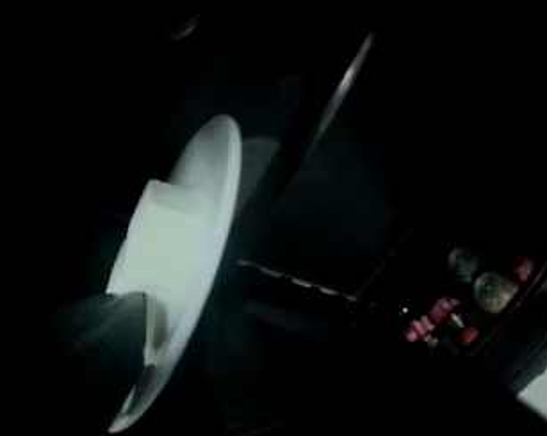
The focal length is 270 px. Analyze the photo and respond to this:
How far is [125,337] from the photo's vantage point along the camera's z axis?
8.3 cm

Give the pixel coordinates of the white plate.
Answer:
(189,232)

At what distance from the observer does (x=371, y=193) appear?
1.172 feet

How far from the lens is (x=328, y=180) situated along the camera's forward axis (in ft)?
1.111

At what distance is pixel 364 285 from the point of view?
1.470ft

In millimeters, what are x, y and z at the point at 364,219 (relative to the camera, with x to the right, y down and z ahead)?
(123, 4, 379)

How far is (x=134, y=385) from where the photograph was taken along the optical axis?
9.0 centimetres

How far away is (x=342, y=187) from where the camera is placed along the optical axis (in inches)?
13.67

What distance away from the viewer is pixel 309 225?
37.3 centimetres

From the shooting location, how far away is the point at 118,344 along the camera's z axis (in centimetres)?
7.7

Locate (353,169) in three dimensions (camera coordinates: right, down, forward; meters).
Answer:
(0.098, -0.056, 0.335)
